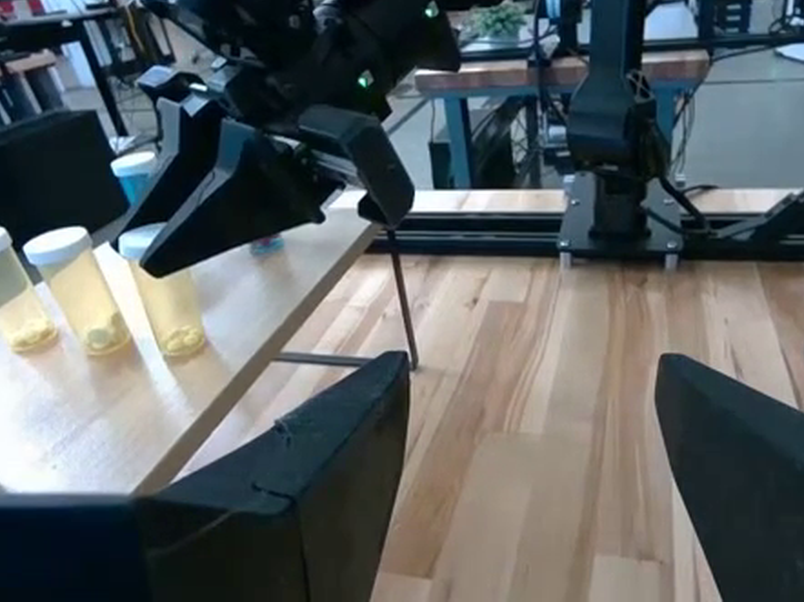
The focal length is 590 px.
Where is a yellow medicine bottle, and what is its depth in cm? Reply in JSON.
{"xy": [57, 250], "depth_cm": 27.0}
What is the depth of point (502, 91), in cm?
157.3
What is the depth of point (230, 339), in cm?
29.7
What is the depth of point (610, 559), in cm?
32.7
